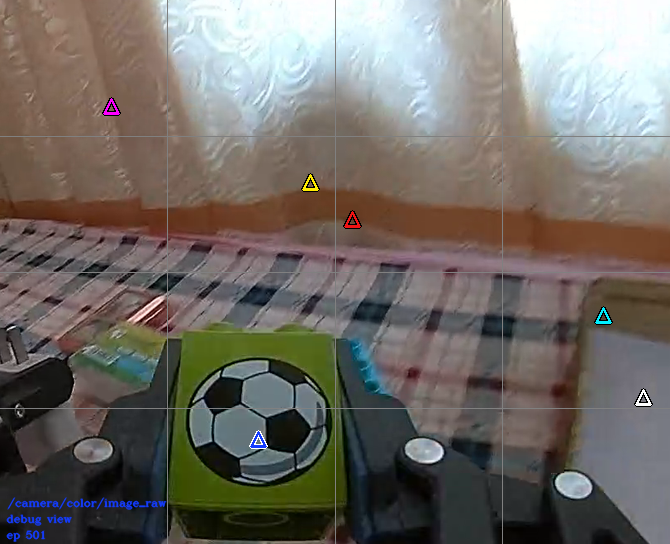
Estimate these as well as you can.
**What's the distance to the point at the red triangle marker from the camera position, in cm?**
43.5

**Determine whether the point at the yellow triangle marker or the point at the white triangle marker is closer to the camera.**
point at the white triangle marker

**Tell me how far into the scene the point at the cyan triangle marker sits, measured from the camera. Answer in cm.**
25.8

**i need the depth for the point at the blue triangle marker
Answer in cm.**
8.7

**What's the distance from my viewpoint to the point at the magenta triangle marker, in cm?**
41.2

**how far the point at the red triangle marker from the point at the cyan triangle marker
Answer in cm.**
23.5

